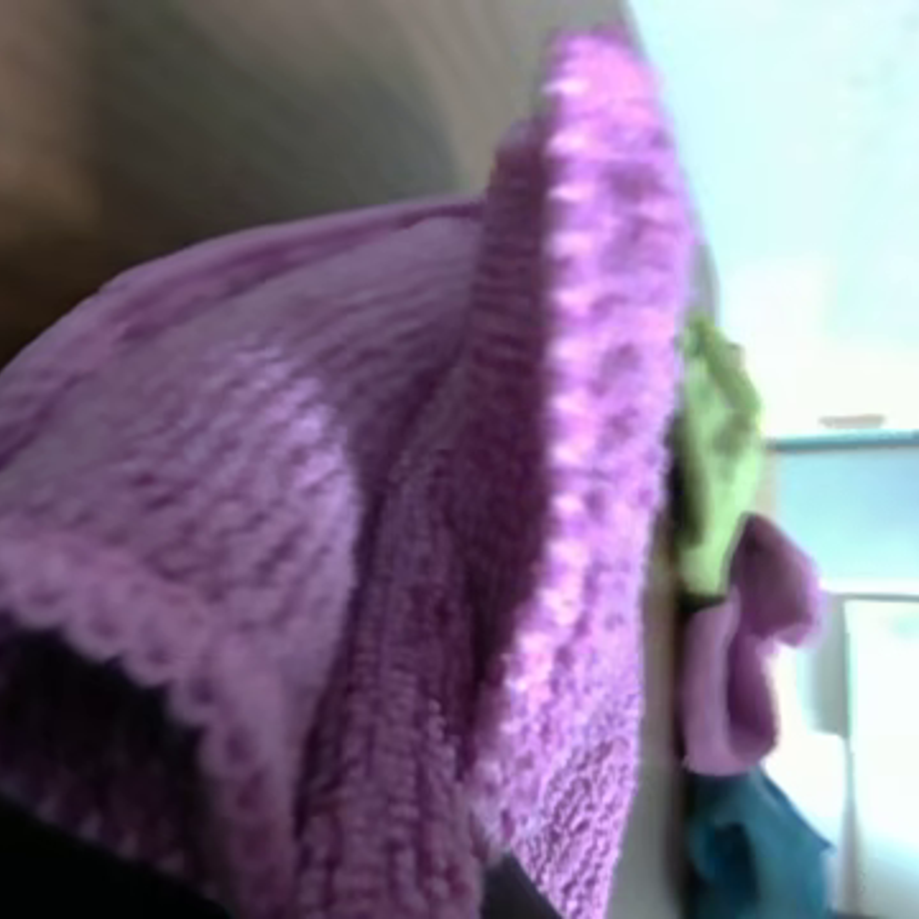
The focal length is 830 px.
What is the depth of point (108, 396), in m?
0.072
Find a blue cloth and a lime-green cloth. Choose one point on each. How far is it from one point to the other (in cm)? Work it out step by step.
Blue cloth: at (759, 851), depth: about 46.0 cm
Lime-green cloth: at (718, 450), depth: about 50.5 cm
Gap in the image plane: about 22.5 cm
Depth gap = 50.5 - 46.0 = 4.5 cm
Total distance = sqrt(gap in the image plane^2 + depth gap^2) = sqrt(22.5^2 + 4.5^2) = 22.9 cm
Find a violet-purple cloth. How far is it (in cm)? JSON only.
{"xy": [271, 578], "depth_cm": 6.4}
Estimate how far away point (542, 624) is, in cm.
6.8
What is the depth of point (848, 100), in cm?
52.5
